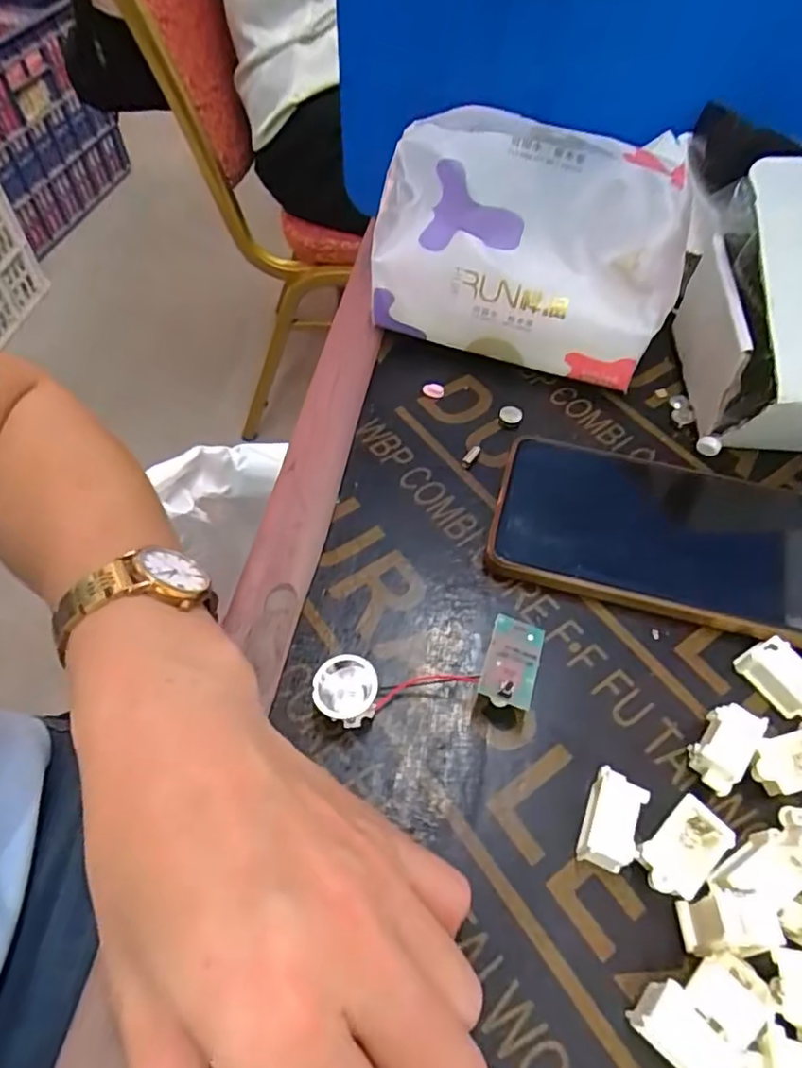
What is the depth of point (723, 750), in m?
0.199
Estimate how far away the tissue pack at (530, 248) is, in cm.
30.2
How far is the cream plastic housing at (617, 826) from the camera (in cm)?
19.3
